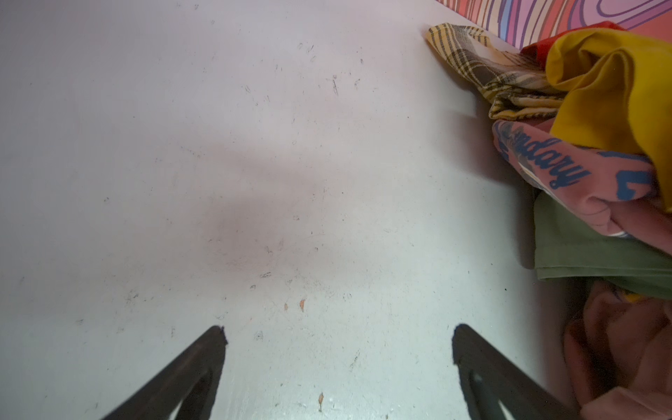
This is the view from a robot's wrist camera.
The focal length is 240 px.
Could you work out how far sideways the hand has to go to line up with the yellow cloth located at (612, 67)?
1: 25 cm right
2: 25 cm left
1
Tell me whether the yellow cloth located at (612, 67) is above or below the gripper axis in the wrist view, and how far.
1: 10 cm down
2: 10 cm up
2
How far must you still advance to be level with the yellow cloth located at (612, 67)?
1: 61 cm
2: 33 cm
3: 18 cm
3
